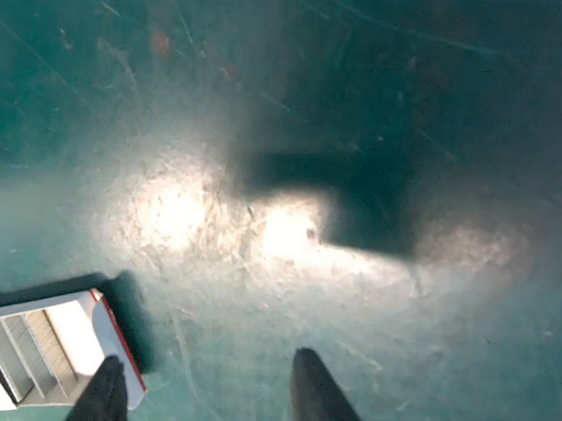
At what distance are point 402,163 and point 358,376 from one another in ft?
0.212

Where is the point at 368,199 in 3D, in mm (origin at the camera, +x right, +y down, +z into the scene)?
(22, -4, 115)

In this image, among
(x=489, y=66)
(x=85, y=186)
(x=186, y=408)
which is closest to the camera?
(x=489, y=66)

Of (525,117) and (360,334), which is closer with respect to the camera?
(525,117)

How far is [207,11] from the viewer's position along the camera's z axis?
3.92 inches

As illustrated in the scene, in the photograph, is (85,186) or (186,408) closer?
(85,186)

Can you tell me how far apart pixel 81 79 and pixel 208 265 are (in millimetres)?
66

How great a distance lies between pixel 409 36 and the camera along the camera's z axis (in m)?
0.096

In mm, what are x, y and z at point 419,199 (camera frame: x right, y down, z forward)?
(33, -4, 113)

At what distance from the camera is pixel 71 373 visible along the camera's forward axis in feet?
0.554

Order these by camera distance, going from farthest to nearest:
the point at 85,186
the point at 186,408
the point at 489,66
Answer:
the point at 186,408 > the point at 85,186 > the point at 489,66

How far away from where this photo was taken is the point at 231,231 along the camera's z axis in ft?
0.417

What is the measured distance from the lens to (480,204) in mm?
111

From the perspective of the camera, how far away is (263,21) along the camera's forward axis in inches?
3.89

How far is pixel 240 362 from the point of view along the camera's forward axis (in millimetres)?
149

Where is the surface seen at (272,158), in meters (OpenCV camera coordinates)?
(-0.003, -0.014, 0.114)

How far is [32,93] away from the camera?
118 millimetres

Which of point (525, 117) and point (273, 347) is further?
point (273, 347)

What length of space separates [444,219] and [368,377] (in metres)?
0.053

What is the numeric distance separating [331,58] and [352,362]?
84mm

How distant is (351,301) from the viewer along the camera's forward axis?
13.0cm

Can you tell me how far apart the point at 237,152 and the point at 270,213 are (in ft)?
0.061

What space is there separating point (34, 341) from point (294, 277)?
11.0cm
